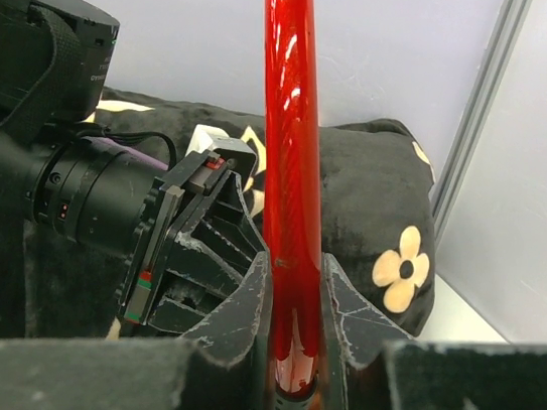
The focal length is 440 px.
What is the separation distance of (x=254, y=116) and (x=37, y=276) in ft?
1.01

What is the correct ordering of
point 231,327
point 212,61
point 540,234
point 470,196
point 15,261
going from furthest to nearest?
point 470,196 > point 540,234 > point 212,61 > point 15,261 > point 231,327

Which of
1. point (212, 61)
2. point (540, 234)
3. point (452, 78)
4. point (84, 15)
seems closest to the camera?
point (84, 15)

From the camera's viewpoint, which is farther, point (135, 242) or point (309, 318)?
point (135, 242)

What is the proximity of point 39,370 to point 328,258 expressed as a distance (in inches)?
4.16

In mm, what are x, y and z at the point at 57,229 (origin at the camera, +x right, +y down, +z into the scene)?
(-116, 13, 242)

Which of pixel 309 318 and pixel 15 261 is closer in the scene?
pixel 309 318

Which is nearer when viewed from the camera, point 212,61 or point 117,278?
point 117,278

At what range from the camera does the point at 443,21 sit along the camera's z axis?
2.227 ft

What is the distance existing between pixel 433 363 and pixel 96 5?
0.61 m

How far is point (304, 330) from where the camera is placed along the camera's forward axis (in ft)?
0.38

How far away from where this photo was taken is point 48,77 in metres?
0.21

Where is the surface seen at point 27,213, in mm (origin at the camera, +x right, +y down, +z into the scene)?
(-130, 4, 239)

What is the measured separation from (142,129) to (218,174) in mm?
253

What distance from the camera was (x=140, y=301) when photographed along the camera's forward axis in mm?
223

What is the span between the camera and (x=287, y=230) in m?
0.11

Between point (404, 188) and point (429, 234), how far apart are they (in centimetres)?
7.9

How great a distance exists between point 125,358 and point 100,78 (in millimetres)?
229

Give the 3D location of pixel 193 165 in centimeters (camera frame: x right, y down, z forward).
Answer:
(-4.5, -2.3, 25.6)

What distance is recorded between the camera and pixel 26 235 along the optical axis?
42.1cm

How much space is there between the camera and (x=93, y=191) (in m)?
0.23

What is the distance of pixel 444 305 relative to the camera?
0.74m

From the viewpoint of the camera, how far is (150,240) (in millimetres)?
213
